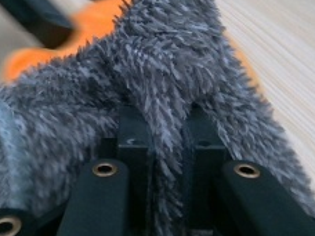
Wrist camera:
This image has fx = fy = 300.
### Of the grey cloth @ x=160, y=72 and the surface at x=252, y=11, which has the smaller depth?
grey cloth @ x=160, y=72

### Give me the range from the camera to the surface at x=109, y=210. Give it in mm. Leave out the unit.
55

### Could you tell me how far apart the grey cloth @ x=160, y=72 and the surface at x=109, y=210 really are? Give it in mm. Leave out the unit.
42

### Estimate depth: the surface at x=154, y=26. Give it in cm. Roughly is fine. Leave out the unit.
9

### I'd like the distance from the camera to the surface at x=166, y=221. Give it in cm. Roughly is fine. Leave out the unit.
8

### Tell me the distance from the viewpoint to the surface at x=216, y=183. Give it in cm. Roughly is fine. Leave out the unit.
7

